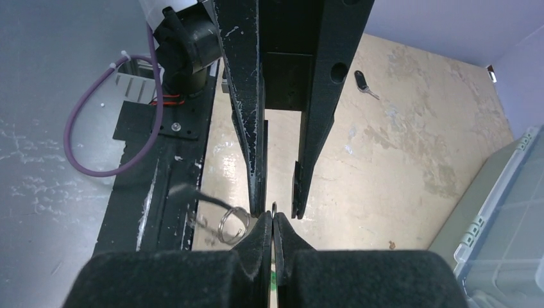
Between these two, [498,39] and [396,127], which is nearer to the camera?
[396,127]

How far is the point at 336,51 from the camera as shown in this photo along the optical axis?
127 millimetres

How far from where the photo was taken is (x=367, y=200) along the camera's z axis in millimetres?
476

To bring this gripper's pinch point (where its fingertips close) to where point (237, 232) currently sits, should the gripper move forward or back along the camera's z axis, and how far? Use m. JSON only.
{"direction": "forward", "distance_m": 0.249}

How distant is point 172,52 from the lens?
0.35 metres

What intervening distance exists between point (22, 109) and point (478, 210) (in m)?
0.67

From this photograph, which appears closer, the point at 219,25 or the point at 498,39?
the point at 219,25

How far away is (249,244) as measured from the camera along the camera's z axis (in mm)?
93

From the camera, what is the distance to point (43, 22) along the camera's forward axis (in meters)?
0.44

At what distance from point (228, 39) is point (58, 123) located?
14.86 inches

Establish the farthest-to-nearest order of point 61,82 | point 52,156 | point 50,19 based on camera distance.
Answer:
point 50,19
point 61,82
point 52,156

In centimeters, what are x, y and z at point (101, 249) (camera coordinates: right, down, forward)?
(-21.3, 11.3, 33.4)

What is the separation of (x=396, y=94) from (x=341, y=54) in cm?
54.0

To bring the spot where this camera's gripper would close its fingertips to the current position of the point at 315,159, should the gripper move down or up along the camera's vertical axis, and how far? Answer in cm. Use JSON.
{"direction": "up", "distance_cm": 3.5}

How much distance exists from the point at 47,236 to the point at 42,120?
6.33 inches

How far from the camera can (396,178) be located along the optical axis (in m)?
0.51

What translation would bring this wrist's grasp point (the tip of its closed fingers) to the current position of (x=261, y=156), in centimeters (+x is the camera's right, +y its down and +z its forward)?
(-0.6, -3.6, 0.3)

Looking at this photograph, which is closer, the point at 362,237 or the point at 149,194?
the point at 149,194

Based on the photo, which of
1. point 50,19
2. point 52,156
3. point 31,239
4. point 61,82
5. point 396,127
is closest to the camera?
point 31,239

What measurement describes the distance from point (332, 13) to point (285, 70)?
0.05 meters

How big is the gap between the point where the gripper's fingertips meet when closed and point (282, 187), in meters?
0.30

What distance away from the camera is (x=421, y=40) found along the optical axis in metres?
0.71

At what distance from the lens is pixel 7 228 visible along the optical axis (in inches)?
12.52

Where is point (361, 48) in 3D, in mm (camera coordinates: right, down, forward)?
(196, -251, 641)

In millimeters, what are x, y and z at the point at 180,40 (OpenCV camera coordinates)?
(-116, -139, 332)

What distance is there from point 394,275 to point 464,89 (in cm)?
82.3

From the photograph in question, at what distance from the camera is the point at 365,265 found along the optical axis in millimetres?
33
